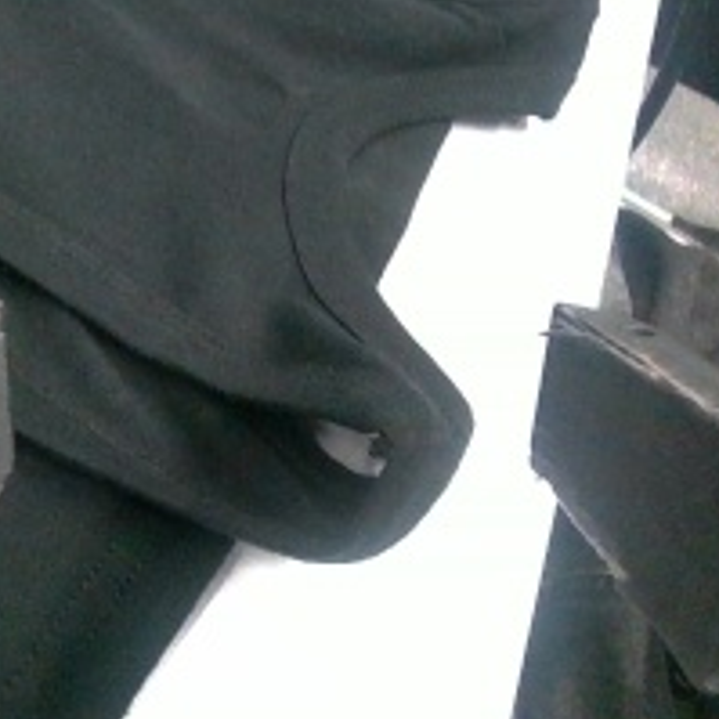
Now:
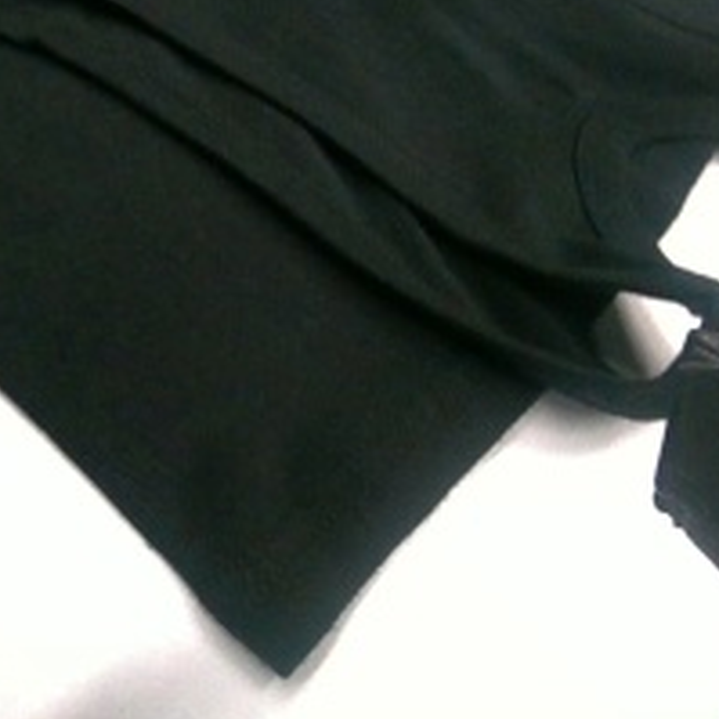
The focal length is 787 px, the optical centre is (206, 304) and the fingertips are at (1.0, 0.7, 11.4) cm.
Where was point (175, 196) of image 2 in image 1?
out of view
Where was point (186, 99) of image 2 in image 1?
out of view
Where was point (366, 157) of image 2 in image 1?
[20, 256]
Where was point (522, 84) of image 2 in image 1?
[225, 92]
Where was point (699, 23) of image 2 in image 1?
out of view
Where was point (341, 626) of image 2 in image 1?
out of view
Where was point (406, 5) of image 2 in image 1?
[76, 10]
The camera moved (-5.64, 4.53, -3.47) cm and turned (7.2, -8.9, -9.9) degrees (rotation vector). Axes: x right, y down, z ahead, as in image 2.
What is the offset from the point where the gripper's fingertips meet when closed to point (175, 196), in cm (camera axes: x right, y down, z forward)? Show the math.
In image 1: out of view, so can't triangulate
Depth by eye ≈ 18.9 cm
Right of the camera = (x - centre x) × depth / focal length = (175 - 206) × 18.9 / 787 = -0.7 cm
Down from the camera = (y - centre y) × depth / focal length = (196 - 304) × 18.9 / 787 = -2.6 cm
Offset = (right, down, depth) - fingertips = (-0.7, -2.6, 18.9) - (1.0, 0.7, 11.4) = (-1.7, -3.3, 7.5) cm
Between the fingers? no
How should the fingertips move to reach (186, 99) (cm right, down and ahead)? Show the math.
In image 1: out of view, so can't triangulate
Depth by eye ≈ 20.8 cm
Right of the camera = (x - centre x) × depth / focal length = (186 - 206) × 20.8 / 787 = -0.5 cm
Down from the camera = (y - centre y) × depth / focal length = (99 - 304) × 20.8 / 787 = -5.4 cm
Offset = (right, down, depth) - fingertips = (-0.5, -5.4, 20.8) - (1.0, 0.7, 11.4) = (-1.5, -6.1, 9.4) cm
Between the fingers? no
